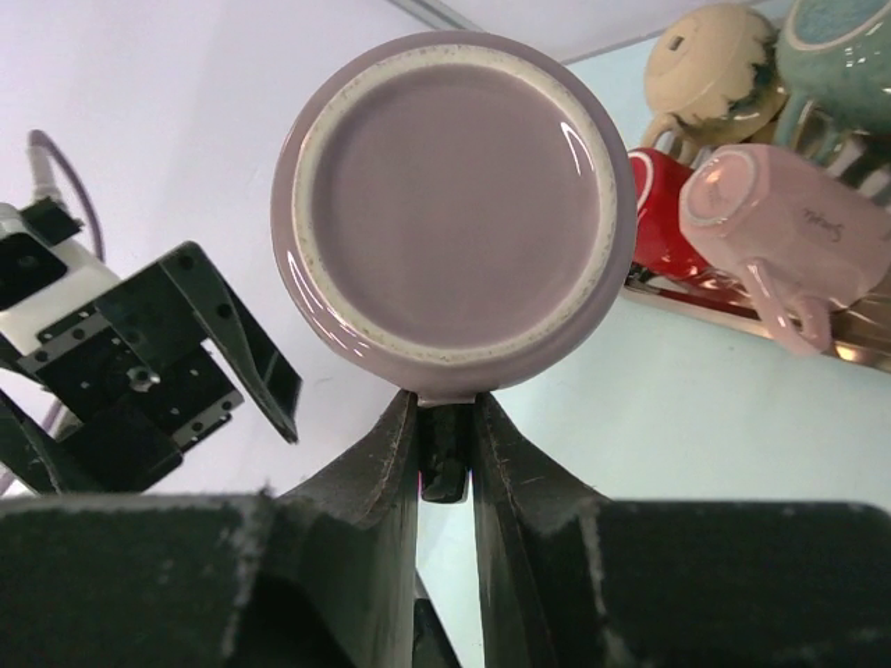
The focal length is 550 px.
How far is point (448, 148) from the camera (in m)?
0.12
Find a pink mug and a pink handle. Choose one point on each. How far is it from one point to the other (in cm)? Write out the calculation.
Pink mug: pixel (805, 242), depth ≈ 29.8 cm
Pink handle: pixel (812, 340), depth ≈ 31.7 cm
Offset across the image ≈ 5.6 cm
Depth offset = 31.7 − 29.8 = 1.9 cm
Straight-line distance = √(offset across the image² + depth offset²) = √(5.6² + 1.9²) = 5.9 cm
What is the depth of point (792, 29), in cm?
33.3
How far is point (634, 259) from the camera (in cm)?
45.5
